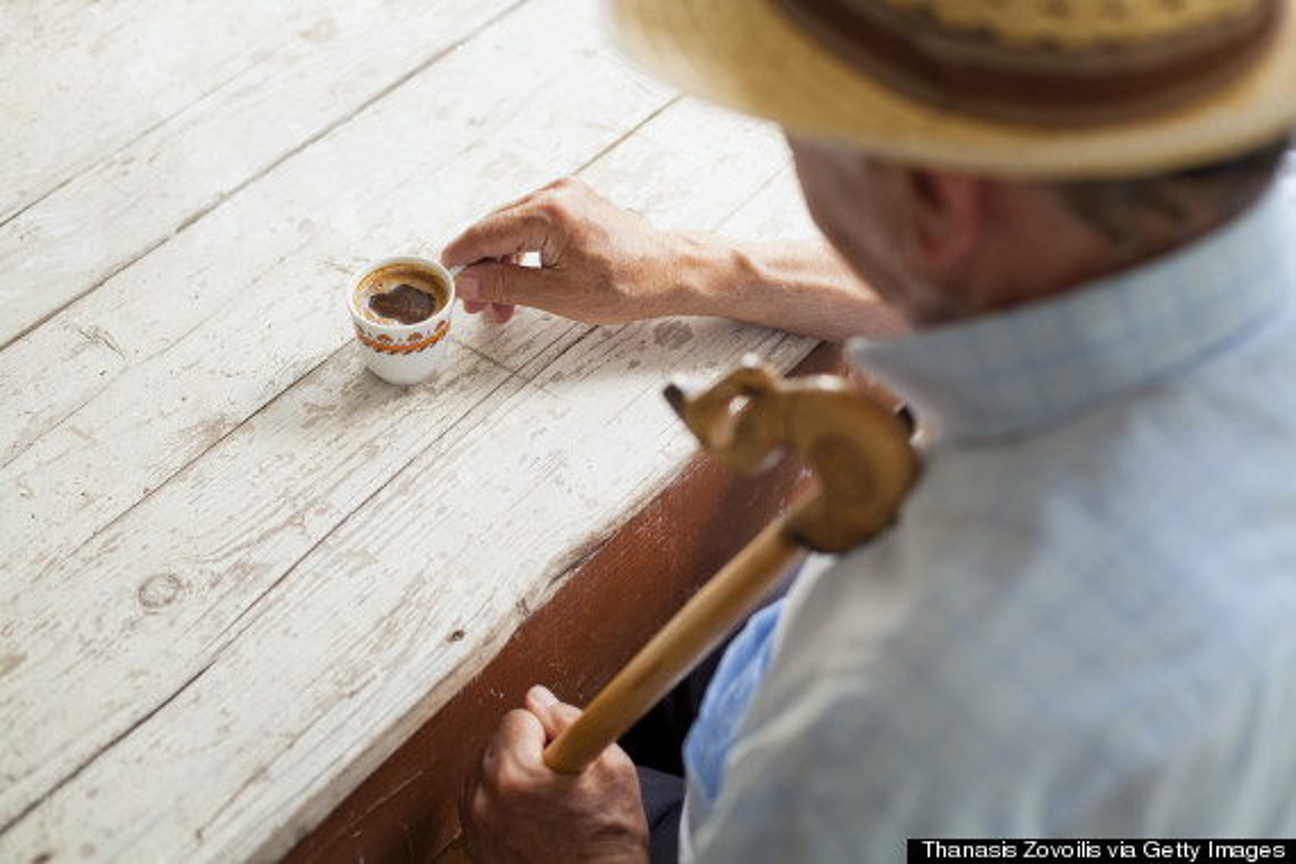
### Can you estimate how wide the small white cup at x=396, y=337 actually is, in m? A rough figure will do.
approximately 0.05 m

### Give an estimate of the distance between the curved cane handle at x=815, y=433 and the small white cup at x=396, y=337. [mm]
approximately 316 mm

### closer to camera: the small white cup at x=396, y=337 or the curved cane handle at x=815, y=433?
the curved cane handle

